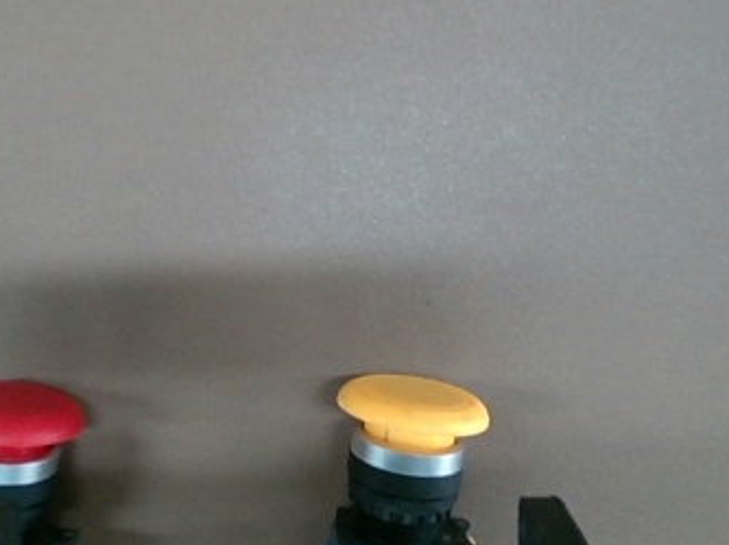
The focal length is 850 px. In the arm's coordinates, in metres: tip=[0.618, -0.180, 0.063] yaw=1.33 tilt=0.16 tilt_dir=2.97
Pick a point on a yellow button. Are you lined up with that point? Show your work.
Yellow button: at (411, 533)
Spot straight below the gripper: (288, 432)
Offset right in the image ≈ 0.032 m
Offset up in the image ≈ -0.022 m
Image right, in the arm's axes = (cos(yaw), sin(yaw)) = (cos(1.33), sin(1.33)) = (0.238, 0.971)
Image up, in the arm's axes = (-sin(yaw), cos(yaw)) = (-0.971, 0.238)
Move = offset right × image right + offset up × image up = 0.032 × (0.238, 0.971) + (-0.022) × (-0.971, 0.238) = (0.029, 0.026) m
Goal = tip + move = (0.618, -0.180) + (0.029, 0.026) = (0.647, -0.154) m
Distance to move = √(0.029² + 0.026²) = 0.039 m
Lined up (within 0.02 m)? 0.039 ≥ 0.02, so no
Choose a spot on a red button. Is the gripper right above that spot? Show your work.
Red button: at (7, 480)
Spot straight below the gripper: (288, 432)
Offset right in the image ≈ -0.070 m
Offset up in the image ≈ -0.007 m
Image right, in the arm's axes = (cos(yaw), sin(yaw)) = (cos(1.33), sin(1.33)) = (0.238, 0.971)
Image up, in the arm's axes = (-sin(yaw), cos(yaw)) = (-0.971, 0.238)
Move = offset right × image right + offset up × image up = -0.070 × (0.238, 0.971) + (-0.007) × (-0.971, 0.238) = (-0.010, -0.070) m
Goal = tip + move = (0.618, -0.180) + (-0.010, -0.070) = (0.608, -0.250) m
Distance to move = √((-0.010)² + (-0.070)²) = 0.071 m
Lined up (within 0.02 m)? 0.071 ≥ 0.02, so no
